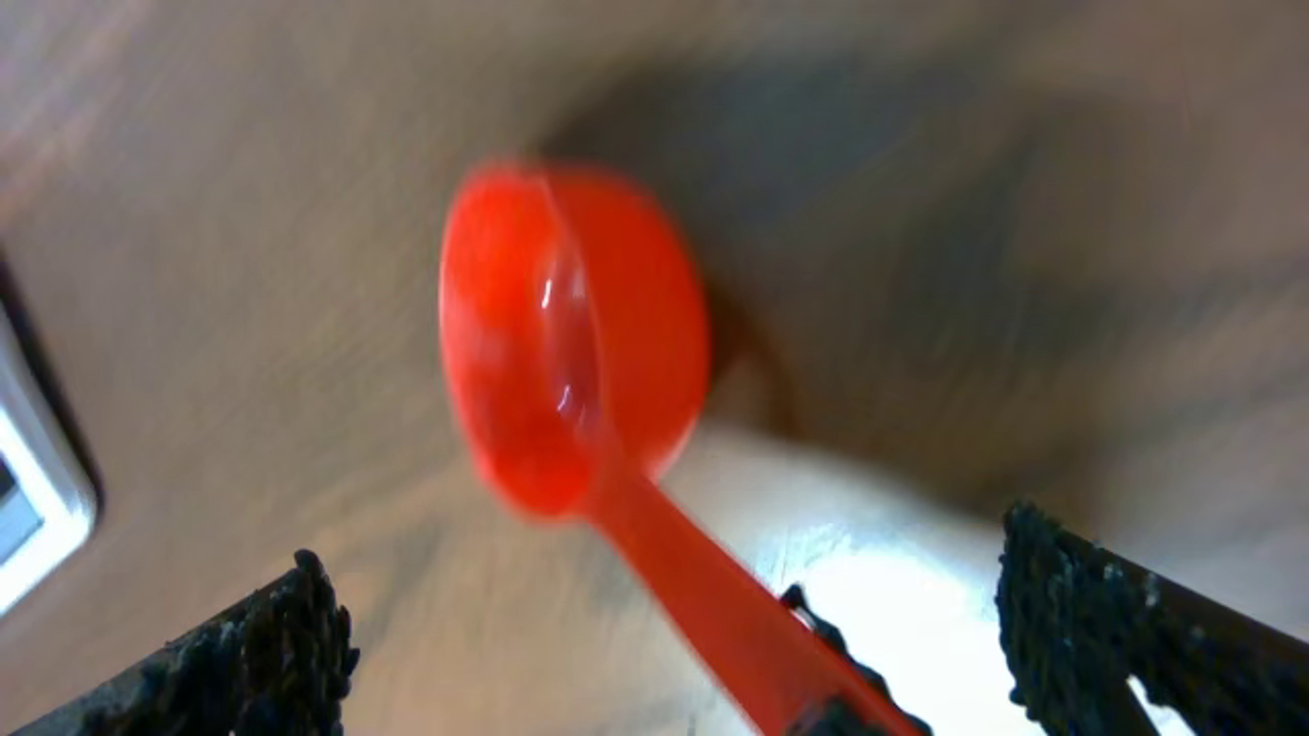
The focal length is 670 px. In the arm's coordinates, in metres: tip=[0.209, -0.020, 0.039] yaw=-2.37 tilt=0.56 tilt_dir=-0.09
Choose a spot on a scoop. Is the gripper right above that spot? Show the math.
Scoop: pixel (565, 279)
Where the gripper would land: (742, 520)
Offset right in the image ~ -0.032 m
Offset up in the image ~ 0.052 m
Image right, in the arm's axes = (cos(yaw), sin(yaw)) = (cos(-2.37), sin(-2.37)) = (-0.717, -0.697)
Image up, in the arm's axes = (-sin(yaw), cos(yaw)) = (0.697, -0.717)
Move = offset right * image right + offset up * image up = -0.032 * (-0.717, -0.697) + 0.052 * (0.697, -0.717) = (0.059, -0.015) m
Target = tip + move = (0.209, -0.020) + (0.059, -0.015) = (0.268, -0.035) m
Length of the move = sqrt(0.059**2 + (-0.015)**2) = 0.061 m
Lined up (within 0.02 m)? 0.061 >= 0.02, so no
